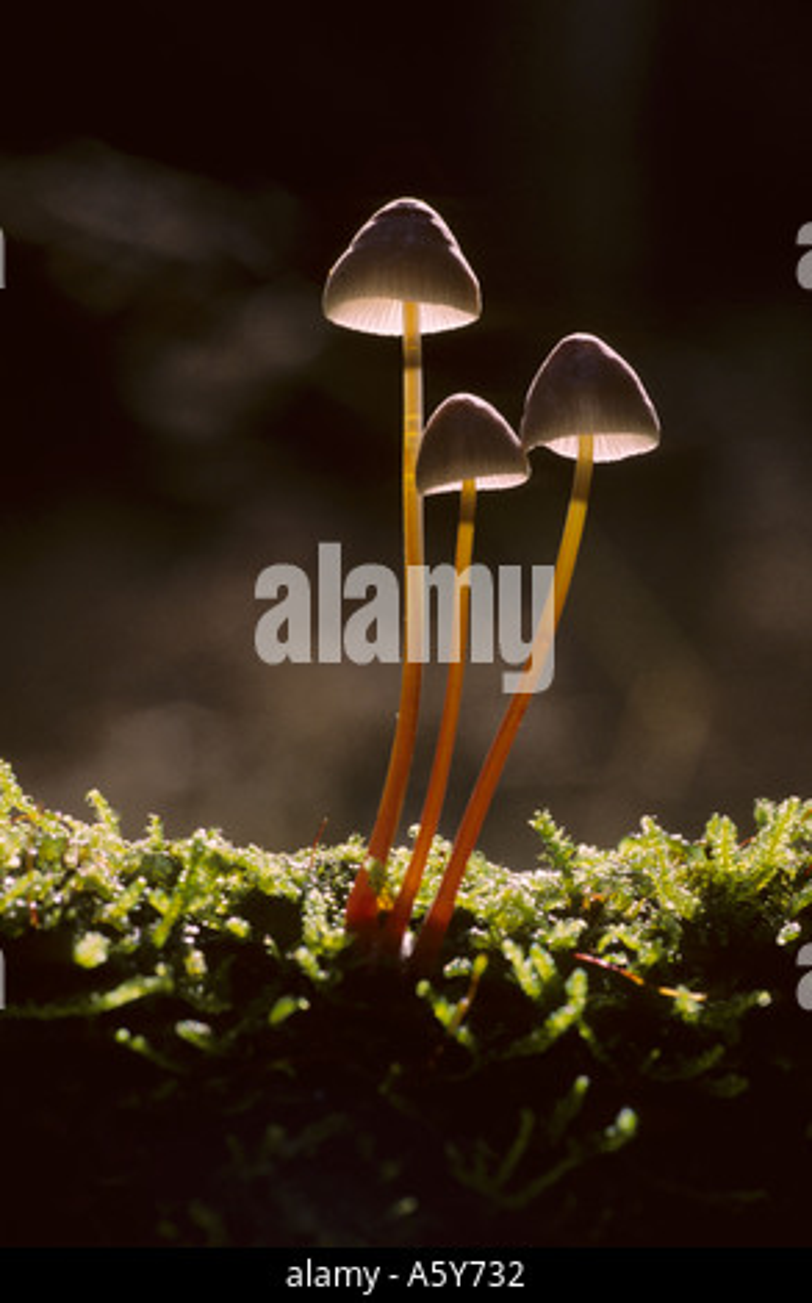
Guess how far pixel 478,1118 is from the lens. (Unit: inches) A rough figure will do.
6 inches

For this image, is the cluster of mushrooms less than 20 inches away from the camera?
Yes

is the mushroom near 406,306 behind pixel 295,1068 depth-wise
Yes

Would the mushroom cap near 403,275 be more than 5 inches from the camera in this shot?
Yes

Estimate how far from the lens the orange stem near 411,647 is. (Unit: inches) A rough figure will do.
7 inches

